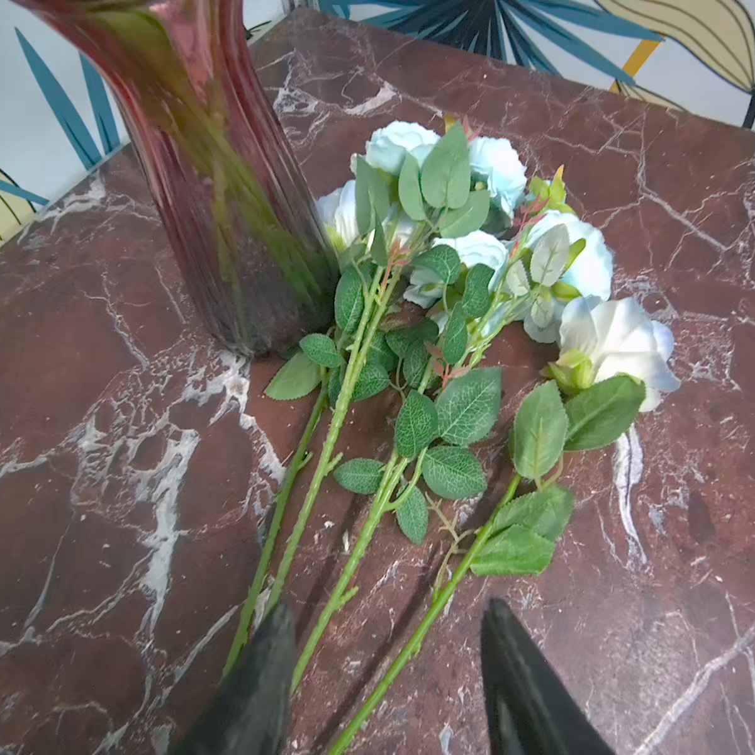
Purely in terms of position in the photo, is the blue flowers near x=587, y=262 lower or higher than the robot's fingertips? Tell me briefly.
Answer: The blue flowers near x=587, y=262 is higher in the photo.
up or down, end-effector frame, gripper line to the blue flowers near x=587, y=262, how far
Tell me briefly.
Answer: About 1 inch up.
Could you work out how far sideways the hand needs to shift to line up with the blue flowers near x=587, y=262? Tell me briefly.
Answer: 5 inches to the right or so.
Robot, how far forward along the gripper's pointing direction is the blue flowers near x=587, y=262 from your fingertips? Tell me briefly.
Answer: About 8 inches along the axis.
